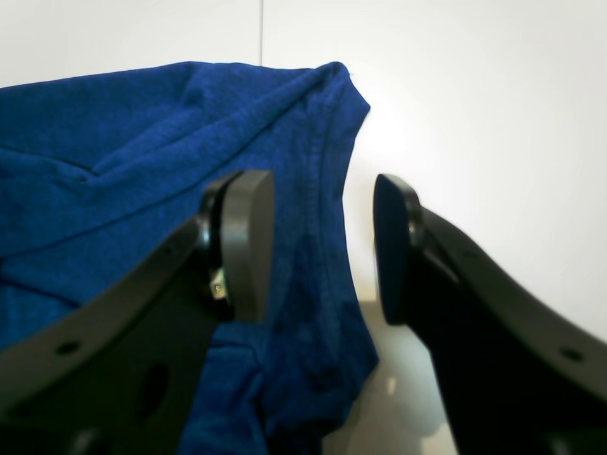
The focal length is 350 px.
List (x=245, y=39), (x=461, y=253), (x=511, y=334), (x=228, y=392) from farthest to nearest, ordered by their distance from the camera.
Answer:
(x=245, y=39)
(x=228, y=392)
(x=461, y=253)
(x=511, y=334)

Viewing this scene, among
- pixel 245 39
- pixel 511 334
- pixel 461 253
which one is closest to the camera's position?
pixel 511 334

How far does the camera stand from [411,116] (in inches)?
7.41

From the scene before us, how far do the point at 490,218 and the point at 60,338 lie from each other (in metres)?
0.19

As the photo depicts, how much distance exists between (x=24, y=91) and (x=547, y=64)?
268 mm

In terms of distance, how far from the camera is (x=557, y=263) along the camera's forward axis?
0.18 metres

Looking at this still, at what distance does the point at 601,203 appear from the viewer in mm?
173

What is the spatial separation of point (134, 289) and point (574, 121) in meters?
0.22

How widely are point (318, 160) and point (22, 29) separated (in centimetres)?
22.3

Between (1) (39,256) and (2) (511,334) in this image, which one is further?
(1) (39,256)

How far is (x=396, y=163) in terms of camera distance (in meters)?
0.19

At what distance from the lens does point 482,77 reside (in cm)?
18.2

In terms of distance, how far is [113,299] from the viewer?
68mm

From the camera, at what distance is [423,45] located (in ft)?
0.61

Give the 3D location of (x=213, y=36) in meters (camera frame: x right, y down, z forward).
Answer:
(-0.053, -0.113, 0.206)

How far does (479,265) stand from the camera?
7.2 cm

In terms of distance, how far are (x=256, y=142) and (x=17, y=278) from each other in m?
0.13

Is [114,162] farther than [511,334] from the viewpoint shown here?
Yes

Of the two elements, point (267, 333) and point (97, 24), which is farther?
point (97, 24)

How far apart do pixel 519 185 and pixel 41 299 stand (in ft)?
0.80

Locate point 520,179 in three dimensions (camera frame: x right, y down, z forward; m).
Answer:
(0.116, -0.026, 0.180)

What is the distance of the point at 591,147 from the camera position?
17.4 centimetres

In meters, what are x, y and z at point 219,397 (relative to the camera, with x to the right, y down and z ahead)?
(-0.035, 0.072, 0.147)
